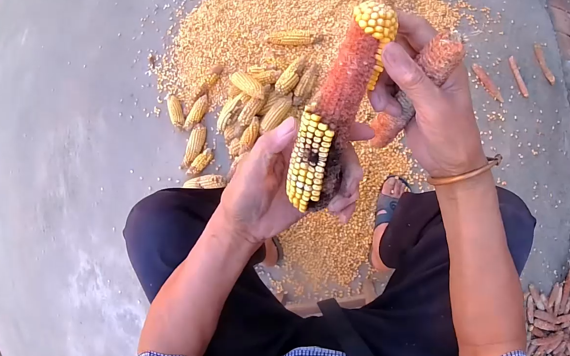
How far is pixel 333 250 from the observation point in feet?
2.524

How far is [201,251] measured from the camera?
28.5 centimetres

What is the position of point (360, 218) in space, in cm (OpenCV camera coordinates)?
(19.4, 10.6, 75.0)

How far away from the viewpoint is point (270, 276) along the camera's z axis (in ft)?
2.639

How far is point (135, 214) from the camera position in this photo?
347mm

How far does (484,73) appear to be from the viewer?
26.43 inches

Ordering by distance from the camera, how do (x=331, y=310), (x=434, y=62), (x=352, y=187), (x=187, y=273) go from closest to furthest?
(x=434, y=62) → (x=352, y=187) → (x=187, y=273) → (x=331, y=310)

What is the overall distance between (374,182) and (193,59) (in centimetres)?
63.0

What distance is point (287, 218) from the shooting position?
0.899 feet

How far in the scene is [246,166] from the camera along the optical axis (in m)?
0.232

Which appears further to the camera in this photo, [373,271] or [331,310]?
[373,271]

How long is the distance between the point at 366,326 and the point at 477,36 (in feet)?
2.772

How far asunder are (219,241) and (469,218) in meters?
0.231

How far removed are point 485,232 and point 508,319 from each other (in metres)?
0.104

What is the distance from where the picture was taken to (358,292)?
75.7 centimetres

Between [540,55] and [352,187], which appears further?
[540,55]

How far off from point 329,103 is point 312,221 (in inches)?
23.51

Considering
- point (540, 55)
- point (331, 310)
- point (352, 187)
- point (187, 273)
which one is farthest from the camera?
point (540, 55)

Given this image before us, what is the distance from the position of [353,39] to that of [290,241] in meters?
0.662

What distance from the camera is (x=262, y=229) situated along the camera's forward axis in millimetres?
276

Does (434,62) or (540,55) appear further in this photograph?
(540,55)

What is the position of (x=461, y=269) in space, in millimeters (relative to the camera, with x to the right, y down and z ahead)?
(168, 91, 246)

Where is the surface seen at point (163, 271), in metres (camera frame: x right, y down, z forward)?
(-0.146, 0.104, 0.317)
